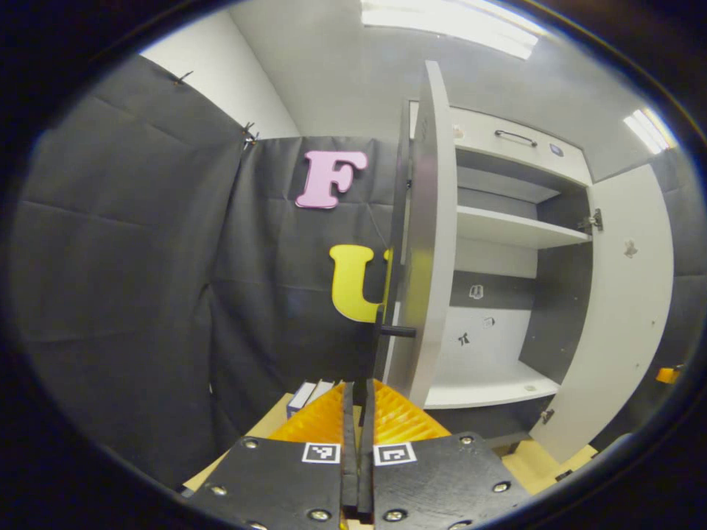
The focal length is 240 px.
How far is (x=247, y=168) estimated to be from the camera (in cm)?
83.5

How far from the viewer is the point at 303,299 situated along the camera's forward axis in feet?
2.519

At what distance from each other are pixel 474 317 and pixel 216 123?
1337 mm

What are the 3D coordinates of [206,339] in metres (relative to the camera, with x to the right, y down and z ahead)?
(-0.556, 0.317, 0.723)

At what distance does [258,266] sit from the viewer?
0.790 metres

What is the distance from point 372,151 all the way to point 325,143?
0.656ft

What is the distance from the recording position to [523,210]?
56.3cm

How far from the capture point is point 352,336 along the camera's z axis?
73.7cm

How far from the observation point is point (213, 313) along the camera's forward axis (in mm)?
771

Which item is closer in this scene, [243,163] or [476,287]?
[476,287]

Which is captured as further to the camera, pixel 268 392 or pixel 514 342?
pixel 268 392

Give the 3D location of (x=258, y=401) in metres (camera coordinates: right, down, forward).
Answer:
(-0.385, 0.618, 0.738)

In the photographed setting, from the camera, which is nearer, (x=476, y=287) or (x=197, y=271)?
(x=476, y=287)

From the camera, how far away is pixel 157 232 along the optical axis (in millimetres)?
617

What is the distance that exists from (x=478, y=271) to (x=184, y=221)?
0.991m

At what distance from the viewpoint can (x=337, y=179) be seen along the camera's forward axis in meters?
0.821

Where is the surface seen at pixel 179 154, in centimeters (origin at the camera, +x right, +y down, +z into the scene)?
(-69.9, -50.5, 64.7)

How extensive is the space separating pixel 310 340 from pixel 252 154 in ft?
2.892

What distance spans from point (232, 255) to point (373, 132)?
1.296 metres

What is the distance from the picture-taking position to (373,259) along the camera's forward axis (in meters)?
0.769

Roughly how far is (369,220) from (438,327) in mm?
681
